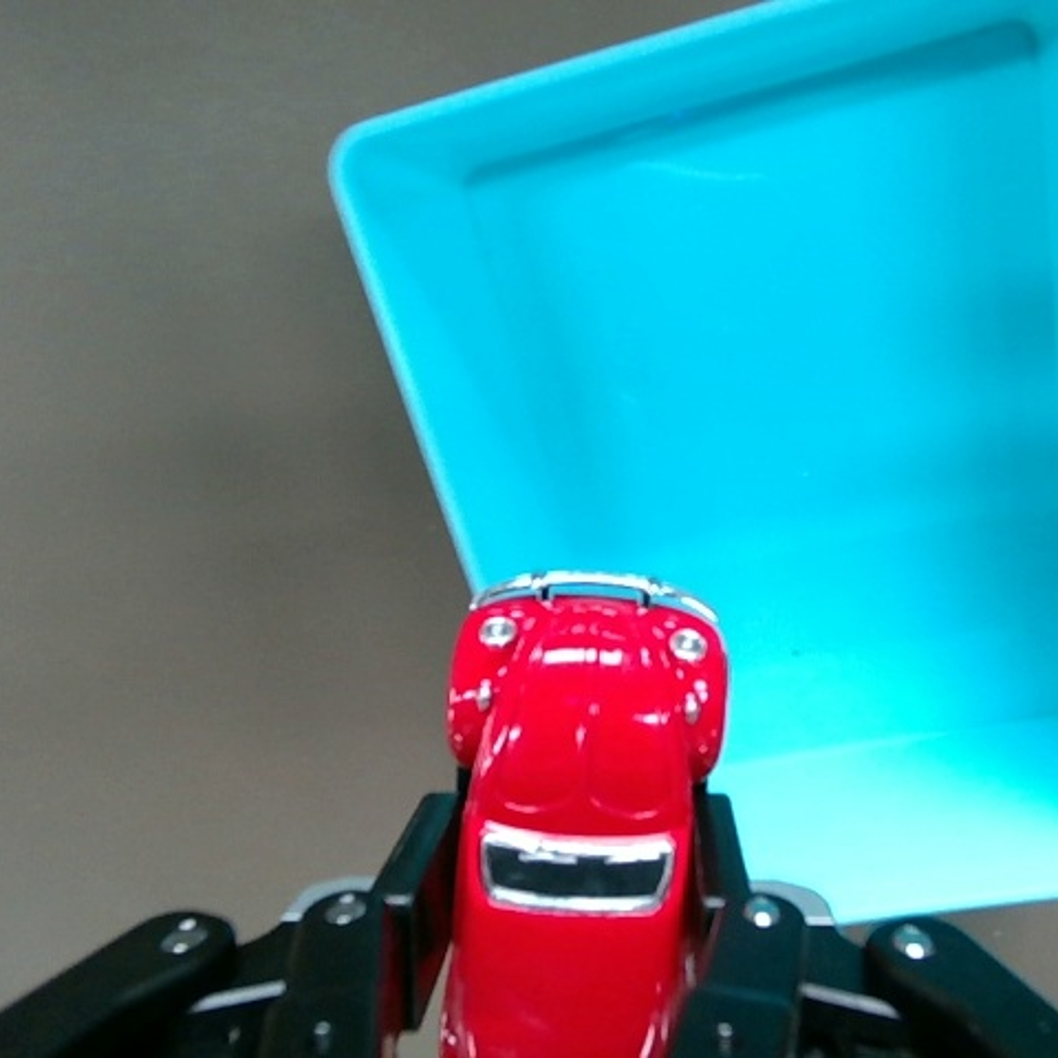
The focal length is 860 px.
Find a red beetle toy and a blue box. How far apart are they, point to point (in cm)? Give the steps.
Red beetle toy: pixel (589, 684), depth ≈ 13.2 cm
Blue box: pixel (810, 314), depth ≈ 33.4 cm
Gap across the image ≈ 13.3 cm
Depth gap = 33.4 − 13.2 = 20.2 cm
Distance = √(gap across the image² + depth gap²) = √(13.3² + 20.2²) = 24.2 cm
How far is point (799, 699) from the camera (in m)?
0.41
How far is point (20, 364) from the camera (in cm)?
35.1
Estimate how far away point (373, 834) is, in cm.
42.9
